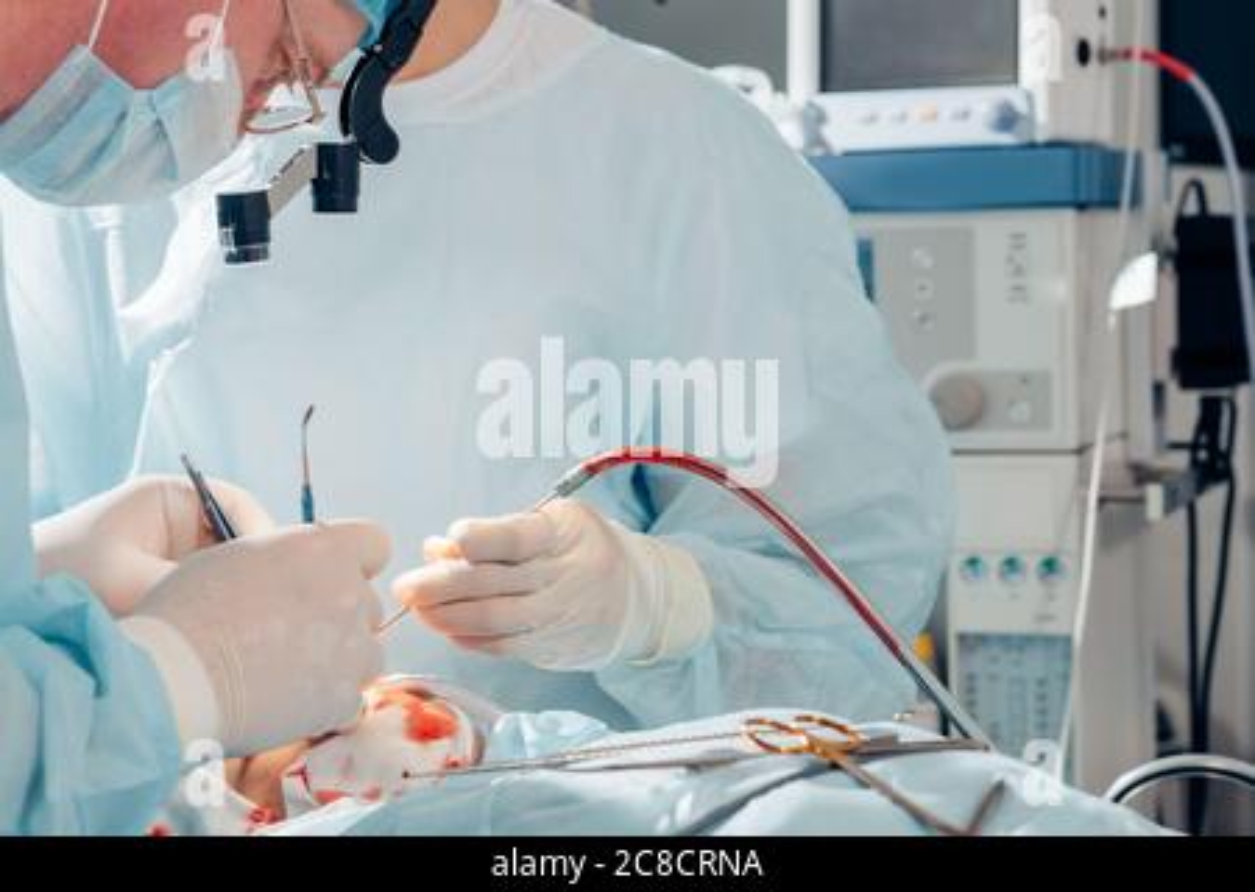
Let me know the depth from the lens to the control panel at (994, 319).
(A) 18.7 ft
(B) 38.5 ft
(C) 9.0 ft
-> C
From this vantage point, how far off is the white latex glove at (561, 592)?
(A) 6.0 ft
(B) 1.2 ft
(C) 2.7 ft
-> A
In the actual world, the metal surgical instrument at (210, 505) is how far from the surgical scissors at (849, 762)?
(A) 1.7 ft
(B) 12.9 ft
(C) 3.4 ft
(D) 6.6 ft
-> A
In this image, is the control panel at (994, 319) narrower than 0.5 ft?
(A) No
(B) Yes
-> A
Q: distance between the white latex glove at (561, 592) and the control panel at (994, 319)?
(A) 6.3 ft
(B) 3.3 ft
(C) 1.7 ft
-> B
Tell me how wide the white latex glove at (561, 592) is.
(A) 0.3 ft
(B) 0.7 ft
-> A
